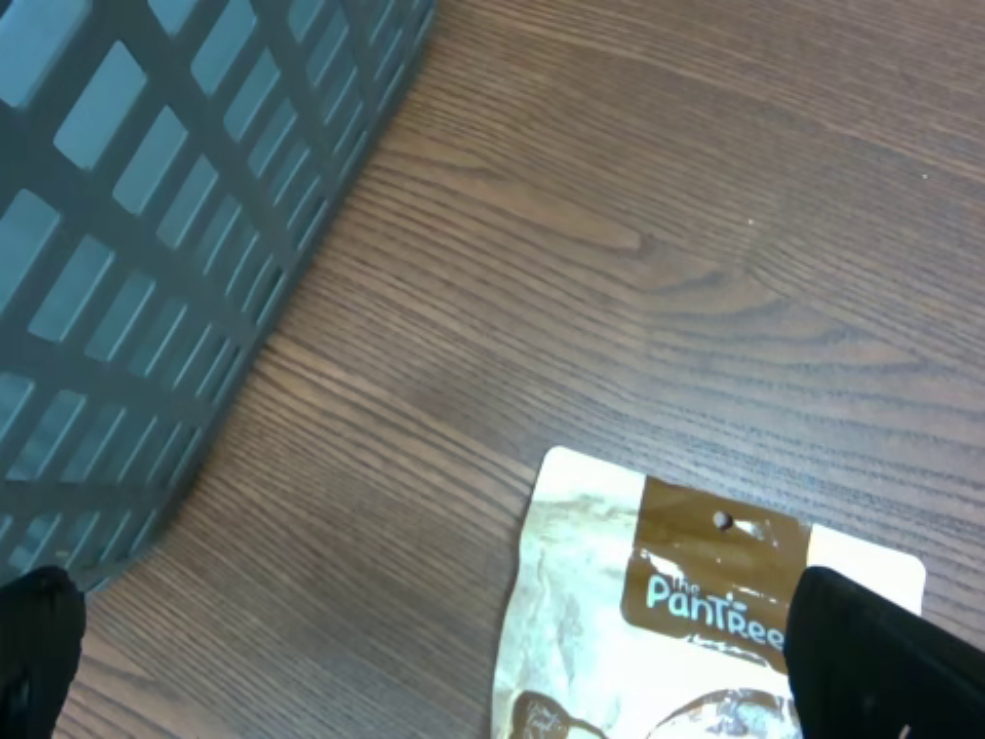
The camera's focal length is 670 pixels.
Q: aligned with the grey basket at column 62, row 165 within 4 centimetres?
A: nope
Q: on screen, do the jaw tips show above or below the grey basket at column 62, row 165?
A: The jaw tips appear below the grey basket at column 62, row 165 in the picture.
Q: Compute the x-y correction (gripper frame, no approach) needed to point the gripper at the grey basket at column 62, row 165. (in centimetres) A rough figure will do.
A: To center the grey basket at column 62, row 165 on the tool axis, the gripper moves 8 centimetres to the left and 5 centimetres up.
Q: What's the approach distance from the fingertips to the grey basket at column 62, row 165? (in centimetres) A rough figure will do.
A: It's 7 centimetres.
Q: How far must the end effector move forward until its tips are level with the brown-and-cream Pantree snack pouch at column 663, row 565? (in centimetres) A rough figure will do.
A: 13 centimetres ahead.
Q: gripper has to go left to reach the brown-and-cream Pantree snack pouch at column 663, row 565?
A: nope
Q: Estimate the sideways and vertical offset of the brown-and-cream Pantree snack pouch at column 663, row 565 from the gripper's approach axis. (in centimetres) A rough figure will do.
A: You'd move 10 centimetres to the right and 11 centimetres down.
